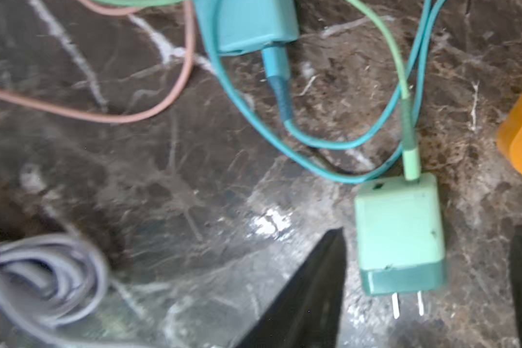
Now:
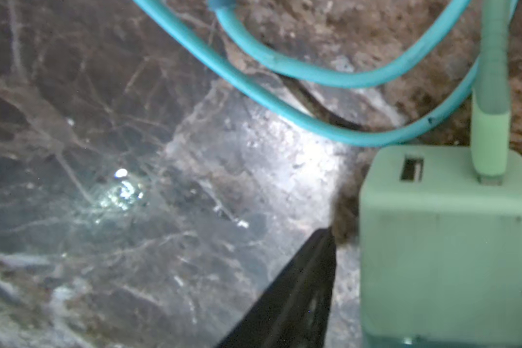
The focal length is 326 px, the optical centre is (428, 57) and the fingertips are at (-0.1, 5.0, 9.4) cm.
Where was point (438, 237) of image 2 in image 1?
[391, 212]
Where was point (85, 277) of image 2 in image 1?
[190, 294]
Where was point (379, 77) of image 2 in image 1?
[358, 143]
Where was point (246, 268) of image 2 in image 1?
[291, 269]
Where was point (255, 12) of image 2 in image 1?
[298, 120]
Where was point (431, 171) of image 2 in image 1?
[387, 185]
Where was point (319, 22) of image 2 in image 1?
[329, 121]
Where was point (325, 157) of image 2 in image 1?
[334, 192]
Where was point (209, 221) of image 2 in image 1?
[270, 242]
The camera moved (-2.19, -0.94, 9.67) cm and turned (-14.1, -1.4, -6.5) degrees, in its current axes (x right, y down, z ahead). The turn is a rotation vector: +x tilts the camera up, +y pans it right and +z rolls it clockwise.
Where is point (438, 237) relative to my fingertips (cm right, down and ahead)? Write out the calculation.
Match in image 1: (391, 212)
Lens distortion: small
Without the rotation = (391, 212) rotated by (14.1, 1.4, 6.5) degrees = (390, 118)
Shift in y = 118 - 237 = -119 px
Pixels from centre = 118 - 57 = 61 px
Depth = (focal length × move down - pixels from centre × move ahead) / shift = (326 × (-0.94) - 61 × 9.67) / (-119) = (-306.44 - 589.87) / (-119) = -896.31 / (-119) = 7.5 cm
Right of the camera ≈ 0.2 cm
Down from the camera ≈ 3.9 cm
Offset = (right, down, depth) - fingertips = (0.2, 3.9, 7.5) - (-0.1, 5.0, 9.4) = (0.3, -1.1, -1.9) cm
Between the fingers? no
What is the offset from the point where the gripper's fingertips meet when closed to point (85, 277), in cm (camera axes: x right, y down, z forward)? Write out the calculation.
Match in image 1: (190, 294)
Lens distortion: small
Without the rotation = (190, 294) rotated by (14.1, 1.4, 6.5) degrees = (212, 163)
Shift in x = 212 - 85 = 127 px
Pixels from centre = 212 - 428 = -216 px
Depth = (focal length × move right - pixels from centre × move ahead) / shift = (326 × (-2.19) - (-216) × 9.67) / 127 = (-713.94 - (-2088.72)) / 127 = 1374.78 / 127 = 10.8 cm
Right of the camera ≈ -11.4 cm
Down from the camera ≈ 6.8 cm
Offset = (right, down, depth) - fingertips = (-11.4, 6.8, 10.8) - (-0.1, 5.0, 9.4) = (-11.3, 1.8, 1.4) cm
Between the fingers? no
